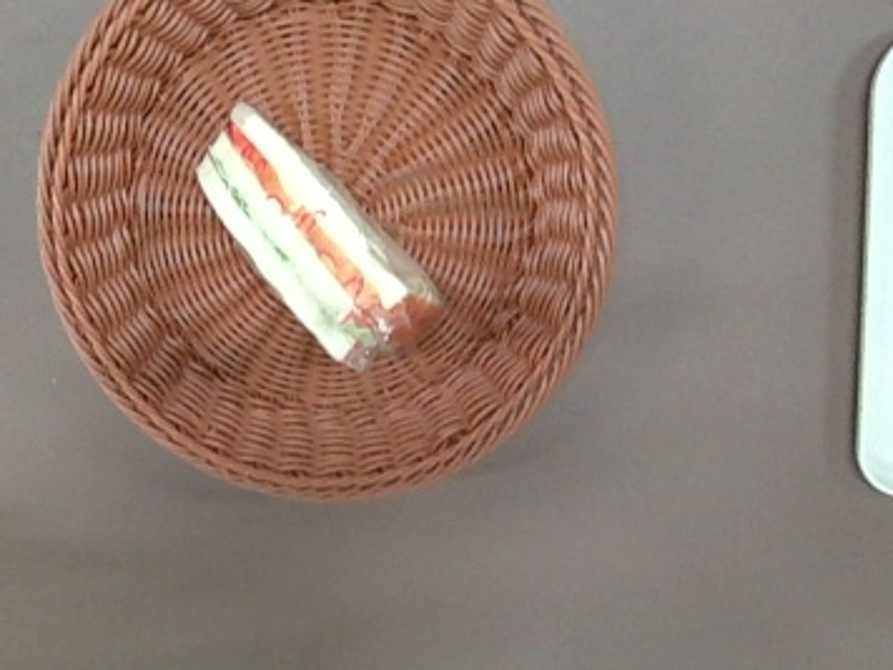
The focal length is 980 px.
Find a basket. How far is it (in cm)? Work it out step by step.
Pixel: (129, 335)
Edges: (38, 200), (615, 200)
Size in the image = 615 − 38 = 577 px
Physical size ≈ 28.9 cm
Distance = focal length × physical size ÷ size in the image = 980 × 28.9 ÷ 577 = 49.1 cm
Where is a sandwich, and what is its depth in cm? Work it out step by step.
Pixel: (314, 237)
Edges: (264, 277), (349, 195)
Size in the image = √((349 − 264)² + (277 − 195)²) = 118 px
Physical size ≈ 5.5 cm
Distance = focal length × physical size ÷ size in the image = 980 × 5.5 ÷ 118 = 45.7 cm
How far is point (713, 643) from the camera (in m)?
0.63
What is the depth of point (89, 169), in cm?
49.9
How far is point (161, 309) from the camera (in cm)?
55.0
